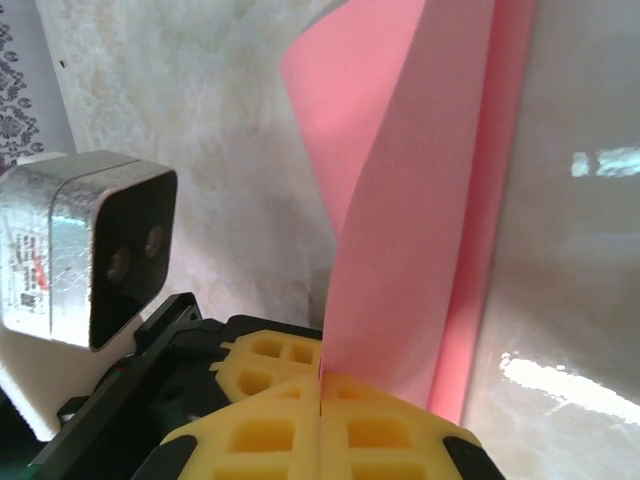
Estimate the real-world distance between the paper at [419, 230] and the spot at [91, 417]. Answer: 9.8 cm
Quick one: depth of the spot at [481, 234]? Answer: 9.5 cm
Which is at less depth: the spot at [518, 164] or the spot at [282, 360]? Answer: the spot at [518, 164]
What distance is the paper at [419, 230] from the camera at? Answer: 9.0 cm
